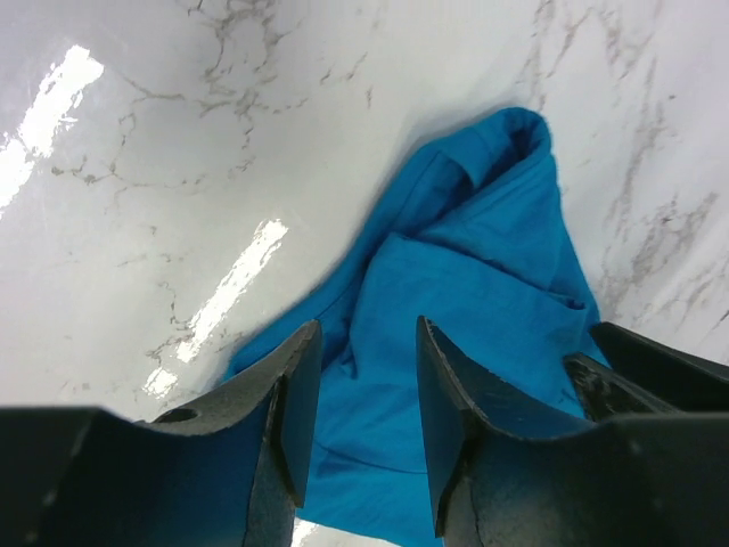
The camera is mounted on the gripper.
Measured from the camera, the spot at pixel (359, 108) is 0.192 metres away.
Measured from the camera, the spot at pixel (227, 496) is 0.060 metres away.
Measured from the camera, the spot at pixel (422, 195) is 0.218 metres away.
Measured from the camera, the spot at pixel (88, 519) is 0.035 metres away.
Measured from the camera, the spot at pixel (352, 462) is 0.271 metres away.
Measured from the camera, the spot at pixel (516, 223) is 0.223 metres away.
